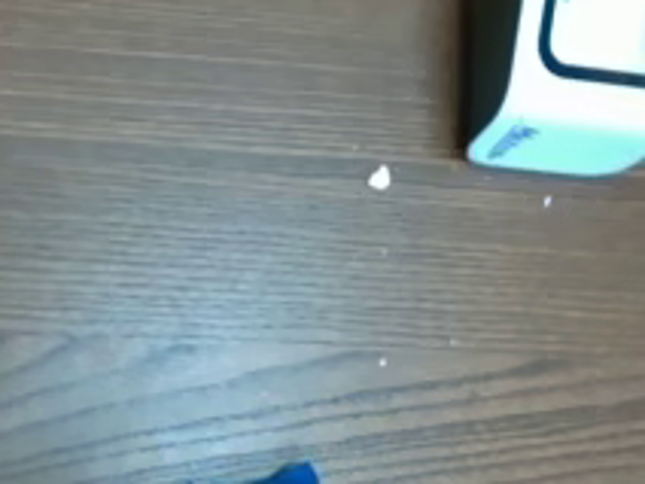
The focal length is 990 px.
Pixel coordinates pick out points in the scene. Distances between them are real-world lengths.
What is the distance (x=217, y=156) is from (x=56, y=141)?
0.247 feet

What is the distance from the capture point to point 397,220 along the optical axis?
49.4cm

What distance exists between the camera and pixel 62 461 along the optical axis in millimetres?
419

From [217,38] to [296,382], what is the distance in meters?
0.169

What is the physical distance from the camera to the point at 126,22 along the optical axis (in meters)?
0.472

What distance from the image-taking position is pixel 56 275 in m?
0.436

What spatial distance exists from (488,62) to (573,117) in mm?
51

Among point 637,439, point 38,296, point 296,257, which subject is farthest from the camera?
point 637,439

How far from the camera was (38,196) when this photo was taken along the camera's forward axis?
1.448 feet

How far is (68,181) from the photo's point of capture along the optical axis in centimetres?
44.7

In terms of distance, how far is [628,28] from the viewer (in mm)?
468

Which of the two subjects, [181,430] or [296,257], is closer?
[181,430]

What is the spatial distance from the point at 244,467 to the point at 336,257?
110 mm

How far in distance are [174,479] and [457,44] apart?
26.1 cm

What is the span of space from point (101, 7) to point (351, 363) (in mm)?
204

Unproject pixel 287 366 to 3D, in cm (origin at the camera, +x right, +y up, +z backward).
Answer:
(-1.7, -5.9, -46.0)

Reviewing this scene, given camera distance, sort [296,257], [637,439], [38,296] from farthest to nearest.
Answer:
[637,439] → [296,257] → [38,296]

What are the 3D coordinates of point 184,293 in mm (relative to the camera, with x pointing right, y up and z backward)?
(-65, -24, -452)

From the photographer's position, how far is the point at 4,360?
1.380ft

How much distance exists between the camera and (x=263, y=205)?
1.555ft

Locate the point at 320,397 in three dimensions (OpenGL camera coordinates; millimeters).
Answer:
(-2, -73, -462)

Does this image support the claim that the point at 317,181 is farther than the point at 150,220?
Yes

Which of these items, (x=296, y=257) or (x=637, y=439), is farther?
(x=637, y=439)
